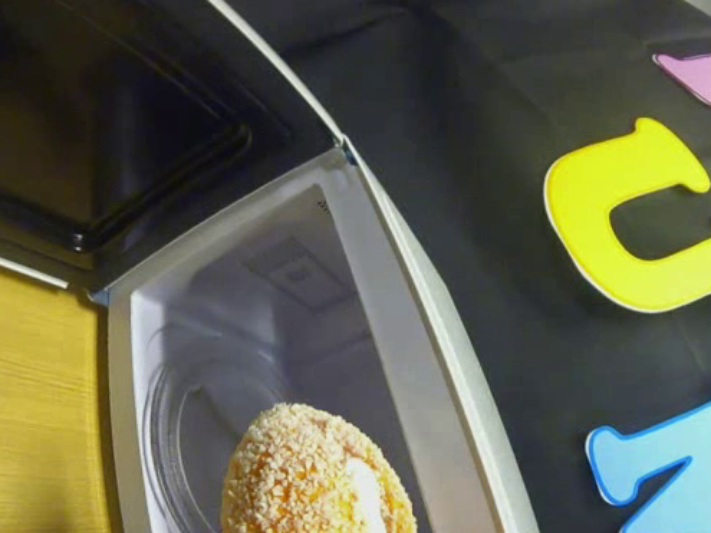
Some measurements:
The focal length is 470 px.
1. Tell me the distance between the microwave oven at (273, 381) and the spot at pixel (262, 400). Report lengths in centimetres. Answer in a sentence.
Going straight from the microwave oven at (273, 381) to the spot at pixel (262, 400) covers 3.2 centimetres.
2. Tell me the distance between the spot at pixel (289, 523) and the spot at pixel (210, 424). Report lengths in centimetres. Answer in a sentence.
Going straight from the spot at pixel (289, 523) to the spot at pixel (210, 424) covers 21.7 centimetres.
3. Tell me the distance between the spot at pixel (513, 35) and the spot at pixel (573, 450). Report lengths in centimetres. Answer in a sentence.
Going straight from the spot at pixel (513, 35) to the spot at pixel (573, 450) covers 81.6 centimetres.
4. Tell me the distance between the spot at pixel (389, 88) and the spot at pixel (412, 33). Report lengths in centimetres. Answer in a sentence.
Going straight from the spot at pixel (389, 88) to the spot at pixel (412, 33) covers 15.9 centimetres.
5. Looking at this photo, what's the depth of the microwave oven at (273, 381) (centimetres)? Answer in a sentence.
The microwave oven at (273, 381) appears at a camera distance of 38.2 centimetres.
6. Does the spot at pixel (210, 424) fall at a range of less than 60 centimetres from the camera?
yes
